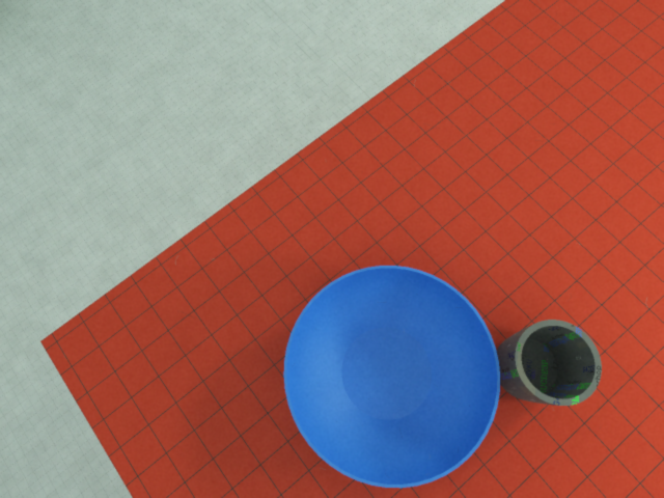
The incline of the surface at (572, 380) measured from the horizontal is 88 degrees.
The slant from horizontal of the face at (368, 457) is 49 degrees.
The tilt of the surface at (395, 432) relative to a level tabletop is 34 degrees.
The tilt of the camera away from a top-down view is 18 degrees.
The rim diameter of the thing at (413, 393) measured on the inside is 17.2cm.
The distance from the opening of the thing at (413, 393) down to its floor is 5.4cm.
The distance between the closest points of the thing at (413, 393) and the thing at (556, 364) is 0.9cm.
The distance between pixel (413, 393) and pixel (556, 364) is 13.4cm.
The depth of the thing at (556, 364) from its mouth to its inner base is 6.5cm.
